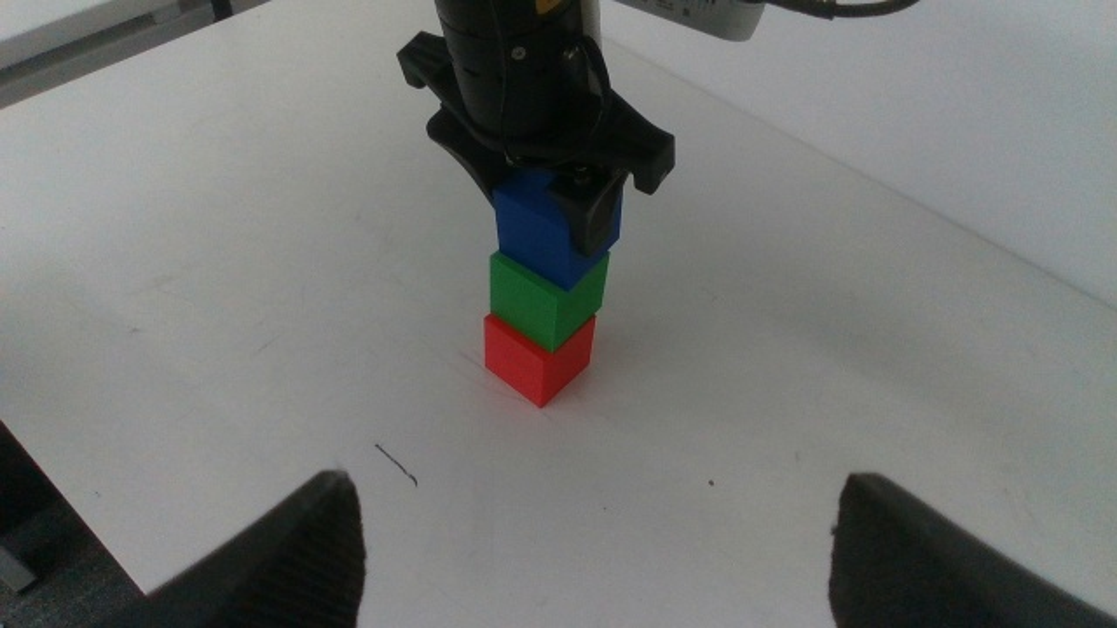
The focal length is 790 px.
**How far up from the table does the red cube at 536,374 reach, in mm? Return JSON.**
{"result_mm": 51}

